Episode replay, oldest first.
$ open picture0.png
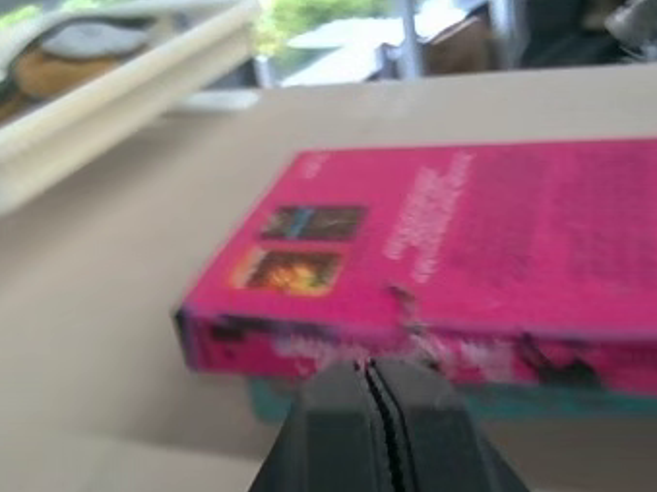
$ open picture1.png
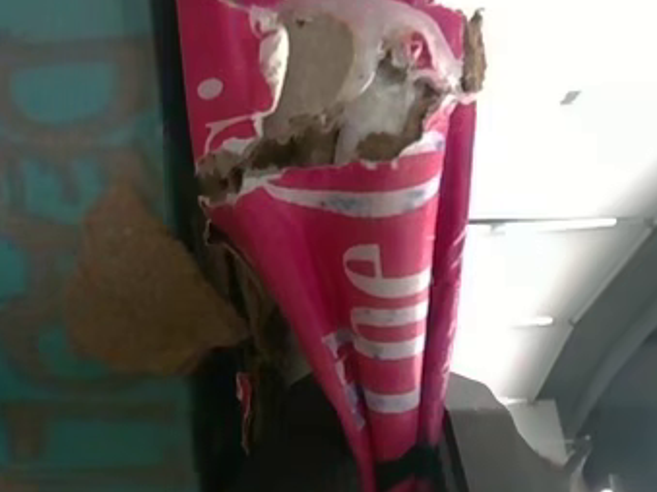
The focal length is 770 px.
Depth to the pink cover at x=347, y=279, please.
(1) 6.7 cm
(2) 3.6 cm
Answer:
1
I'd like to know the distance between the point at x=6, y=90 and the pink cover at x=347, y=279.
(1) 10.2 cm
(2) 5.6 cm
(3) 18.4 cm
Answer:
2
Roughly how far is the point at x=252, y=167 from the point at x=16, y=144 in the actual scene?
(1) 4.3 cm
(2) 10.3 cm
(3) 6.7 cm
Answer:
1
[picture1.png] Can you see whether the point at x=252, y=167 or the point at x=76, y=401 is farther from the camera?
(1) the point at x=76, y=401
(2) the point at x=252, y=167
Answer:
1
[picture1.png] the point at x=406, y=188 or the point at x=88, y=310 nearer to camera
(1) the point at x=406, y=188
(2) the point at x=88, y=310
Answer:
1
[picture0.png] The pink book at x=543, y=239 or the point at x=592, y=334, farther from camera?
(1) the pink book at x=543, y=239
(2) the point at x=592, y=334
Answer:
1
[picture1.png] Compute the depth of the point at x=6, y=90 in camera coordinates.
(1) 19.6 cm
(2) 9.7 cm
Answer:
2
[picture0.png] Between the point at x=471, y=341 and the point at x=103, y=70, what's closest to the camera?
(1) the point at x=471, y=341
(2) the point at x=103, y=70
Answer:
1
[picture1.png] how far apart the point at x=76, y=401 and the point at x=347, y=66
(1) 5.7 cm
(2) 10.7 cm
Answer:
1
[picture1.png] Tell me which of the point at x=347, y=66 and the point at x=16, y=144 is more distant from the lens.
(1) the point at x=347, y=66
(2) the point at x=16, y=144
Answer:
2
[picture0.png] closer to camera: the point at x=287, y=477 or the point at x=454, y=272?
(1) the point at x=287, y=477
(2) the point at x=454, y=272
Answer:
1
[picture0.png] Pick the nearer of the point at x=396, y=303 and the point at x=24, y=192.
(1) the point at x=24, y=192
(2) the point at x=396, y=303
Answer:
2
